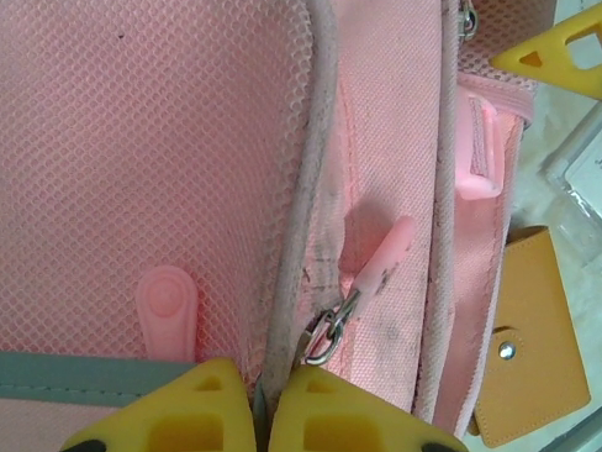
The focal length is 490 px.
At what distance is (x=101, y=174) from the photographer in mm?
116

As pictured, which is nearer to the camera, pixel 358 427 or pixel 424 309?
pixel 358 427

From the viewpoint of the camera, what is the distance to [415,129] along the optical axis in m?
0.131

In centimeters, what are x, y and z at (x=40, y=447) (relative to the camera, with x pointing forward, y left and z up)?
(11.4, 6.3, -5.4)

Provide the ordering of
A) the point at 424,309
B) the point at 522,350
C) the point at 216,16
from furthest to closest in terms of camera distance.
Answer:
the point at 522,350, the point at 424,309, the point at 216,16

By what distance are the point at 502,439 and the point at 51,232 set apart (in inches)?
10.37

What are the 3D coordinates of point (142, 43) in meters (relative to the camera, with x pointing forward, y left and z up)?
(0.109, 0.037, 0.042)

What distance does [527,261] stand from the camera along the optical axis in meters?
0.277

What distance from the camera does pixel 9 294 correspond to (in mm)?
117

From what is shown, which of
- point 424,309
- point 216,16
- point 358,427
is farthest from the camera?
point 424,309

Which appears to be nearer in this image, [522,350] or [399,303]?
[399,303]

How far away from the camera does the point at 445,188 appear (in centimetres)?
13.2

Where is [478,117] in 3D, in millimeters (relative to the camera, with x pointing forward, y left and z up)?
(160, -57, 35)

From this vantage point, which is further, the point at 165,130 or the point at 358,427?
the point at 165,130

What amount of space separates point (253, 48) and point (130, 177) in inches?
1.70

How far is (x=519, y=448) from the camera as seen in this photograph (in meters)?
0.304

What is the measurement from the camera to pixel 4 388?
4.42 inches

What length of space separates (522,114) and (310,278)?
0.369 feet

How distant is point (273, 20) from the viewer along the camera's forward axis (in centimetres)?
10.0

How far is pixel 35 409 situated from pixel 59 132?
6.8 cm

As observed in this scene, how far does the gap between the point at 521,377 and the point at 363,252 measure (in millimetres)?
204

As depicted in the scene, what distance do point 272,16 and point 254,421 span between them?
3.08 inches

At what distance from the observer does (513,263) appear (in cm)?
27.5
